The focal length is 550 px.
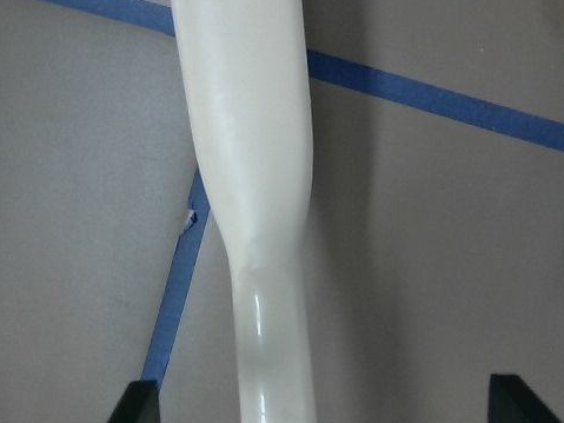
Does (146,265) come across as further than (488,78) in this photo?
Yes

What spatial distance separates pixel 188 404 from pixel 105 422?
42 millimetres

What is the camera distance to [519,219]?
0.216 m

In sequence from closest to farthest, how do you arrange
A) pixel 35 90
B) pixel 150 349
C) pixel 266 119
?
1. pixel 266 119
2. pixel 35 90
3. pixel 150 349

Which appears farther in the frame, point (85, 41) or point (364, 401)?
point (364, 401)

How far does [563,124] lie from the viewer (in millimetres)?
206

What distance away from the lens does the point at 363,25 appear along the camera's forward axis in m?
0.206

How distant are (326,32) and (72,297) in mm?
159

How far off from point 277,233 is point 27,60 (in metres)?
0.136

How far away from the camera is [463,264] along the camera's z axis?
222 mm

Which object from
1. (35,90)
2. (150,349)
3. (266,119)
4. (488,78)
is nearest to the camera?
(266,119)

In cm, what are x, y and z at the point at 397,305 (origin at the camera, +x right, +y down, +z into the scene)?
(4.8, 3.9, 22.9)

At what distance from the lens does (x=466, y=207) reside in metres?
0.217

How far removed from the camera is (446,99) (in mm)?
209

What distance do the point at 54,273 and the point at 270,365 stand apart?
4.73 inches

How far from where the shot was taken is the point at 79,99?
0.226 meters

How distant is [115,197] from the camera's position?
23.3 centimetres

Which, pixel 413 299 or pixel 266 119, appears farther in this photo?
pixel 413 299

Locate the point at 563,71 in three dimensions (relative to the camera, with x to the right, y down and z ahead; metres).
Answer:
(0.104, -0.052, 0.202)

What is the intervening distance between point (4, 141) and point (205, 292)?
10.8 cm

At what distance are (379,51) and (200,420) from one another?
0.178 metres

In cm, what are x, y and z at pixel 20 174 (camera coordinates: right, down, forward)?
(-11.3, -1.6, 23.6)

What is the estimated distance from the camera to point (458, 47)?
0.204 m
